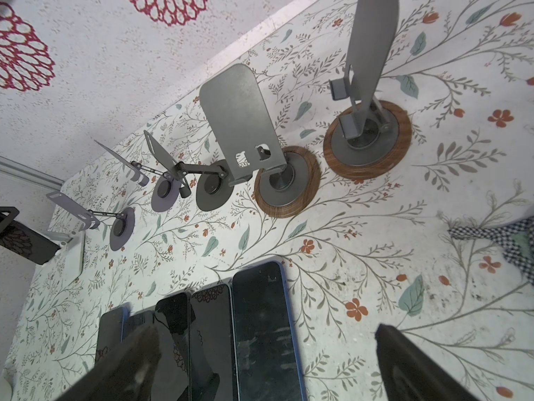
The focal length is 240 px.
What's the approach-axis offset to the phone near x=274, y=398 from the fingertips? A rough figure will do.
6 centimeters
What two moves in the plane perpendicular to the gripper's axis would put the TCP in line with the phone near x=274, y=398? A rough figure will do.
1 centimeter to the right and 17 centimeters down
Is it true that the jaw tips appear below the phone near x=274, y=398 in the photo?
no
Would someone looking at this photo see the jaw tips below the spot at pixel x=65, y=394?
no
